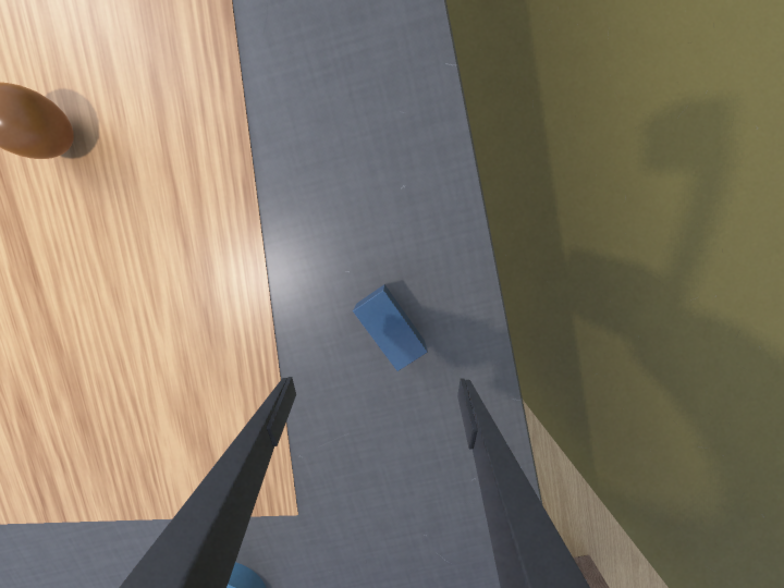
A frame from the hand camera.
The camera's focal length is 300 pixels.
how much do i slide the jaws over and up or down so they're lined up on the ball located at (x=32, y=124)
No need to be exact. The move is 8 inches to the left and 4 inches up.
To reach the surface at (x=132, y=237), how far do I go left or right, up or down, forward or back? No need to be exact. Travel 8 inches to the left, 1 inch up and 5 inches forward.
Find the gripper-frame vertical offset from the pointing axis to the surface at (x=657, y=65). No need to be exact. Jog 6 inches up.
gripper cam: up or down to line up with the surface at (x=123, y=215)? It has to go up to point at the surface at (x=123, y=215).
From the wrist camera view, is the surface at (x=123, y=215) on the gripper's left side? Yes.
